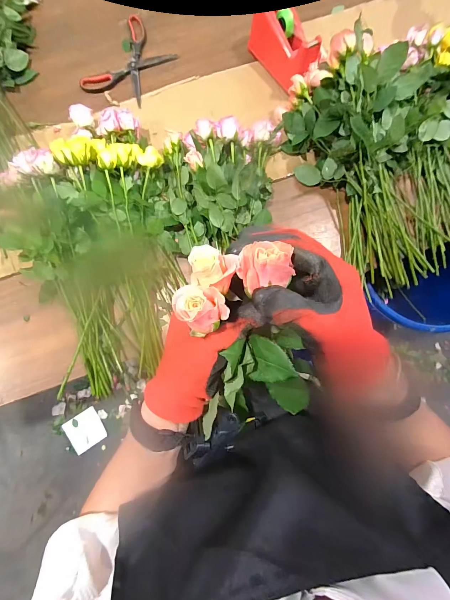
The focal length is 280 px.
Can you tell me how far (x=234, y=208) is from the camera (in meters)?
0.573

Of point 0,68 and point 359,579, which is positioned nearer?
point 359,579

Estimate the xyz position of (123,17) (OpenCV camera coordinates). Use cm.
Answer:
(-26.5, -73.9, 73.1)

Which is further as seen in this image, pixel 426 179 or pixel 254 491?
pixel 426 179

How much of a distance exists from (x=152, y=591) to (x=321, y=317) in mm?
215

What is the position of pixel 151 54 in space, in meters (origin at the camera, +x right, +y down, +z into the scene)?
(-0.193, -0.639, 0.727)

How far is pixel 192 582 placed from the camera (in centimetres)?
18.2

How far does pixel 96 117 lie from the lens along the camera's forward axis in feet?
2.124

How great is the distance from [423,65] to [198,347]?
2.913 feet

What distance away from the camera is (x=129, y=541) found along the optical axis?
0.216 metres

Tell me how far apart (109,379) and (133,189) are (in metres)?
0.406

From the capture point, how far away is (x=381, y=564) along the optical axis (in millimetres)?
187

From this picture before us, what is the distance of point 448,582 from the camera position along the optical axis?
17.7 cm

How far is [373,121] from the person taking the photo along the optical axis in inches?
23.42

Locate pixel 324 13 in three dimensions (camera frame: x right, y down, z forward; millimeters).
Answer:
(274, -785, 765)

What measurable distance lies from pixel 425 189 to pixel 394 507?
2.297ft

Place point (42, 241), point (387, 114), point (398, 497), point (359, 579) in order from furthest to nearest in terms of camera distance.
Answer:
point (387, 114)
point (42, 241)
point (398, 497)
point (359, 579)

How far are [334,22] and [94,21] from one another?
25.21 inches

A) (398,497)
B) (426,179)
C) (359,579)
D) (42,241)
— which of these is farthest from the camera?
(426,179)

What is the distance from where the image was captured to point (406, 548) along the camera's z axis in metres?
0.195

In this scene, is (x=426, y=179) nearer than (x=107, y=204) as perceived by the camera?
No

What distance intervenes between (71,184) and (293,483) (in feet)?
2.096

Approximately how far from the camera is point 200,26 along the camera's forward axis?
29.38 inches
